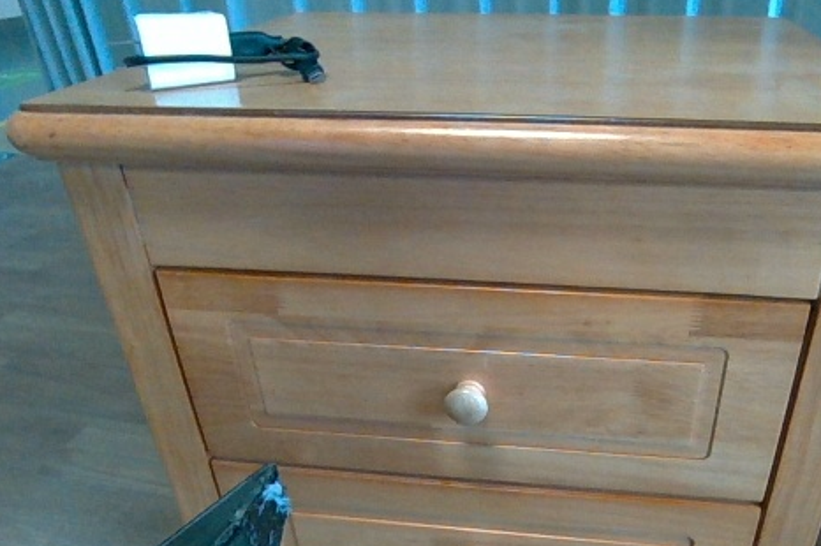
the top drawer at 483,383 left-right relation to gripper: Left
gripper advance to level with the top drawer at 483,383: 10.7 inches
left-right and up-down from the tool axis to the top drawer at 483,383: 0.8 inches to the left, 6.8 inches down
